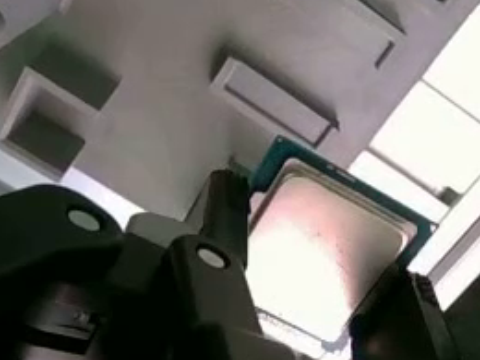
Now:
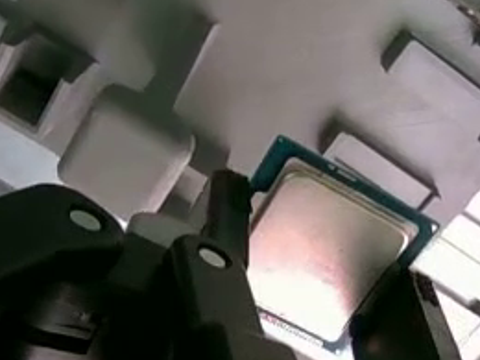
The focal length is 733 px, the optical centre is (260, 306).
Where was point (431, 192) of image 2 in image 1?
[330, 124]
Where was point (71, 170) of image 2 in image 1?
out of view
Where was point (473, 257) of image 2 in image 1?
hidden
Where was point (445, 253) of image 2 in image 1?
hidden
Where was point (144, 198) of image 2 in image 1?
out of view
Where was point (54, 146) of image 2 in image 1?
out of view
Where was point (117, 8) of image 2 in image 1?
out of view
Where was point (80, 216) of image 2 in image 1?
on the gripper
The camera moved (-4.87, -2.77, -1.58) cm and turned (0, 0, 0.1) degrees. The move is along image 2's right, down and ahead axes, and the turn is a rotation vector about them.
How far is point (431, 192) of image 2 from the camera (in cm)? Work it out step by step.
Same point in image 1: (330, 124)
Lens distortion: small
Corrected for the turn = (330, 124) rotated by (0, 0, -0.1) degrees = (330, 124)
Parallax in x = 330 − 431 = -101 px
Pixels from centre = 330 − 260 = 70 px
Depth = (focal length × move right − pixels from centre × move ahead) ÷ parallax = (733 × (-4.87) − 70 × (-1.58)) ÷ (-101) = (-3569.71 − (-110.6)) ÷ (-101) = -3459.11 ÷ (-101) = 34.2 cm
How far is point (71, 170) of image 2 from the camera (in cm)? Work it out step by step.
Same point in image 1: out of view, so can't triangulate
Depth by eye ≈ 19.8 cm
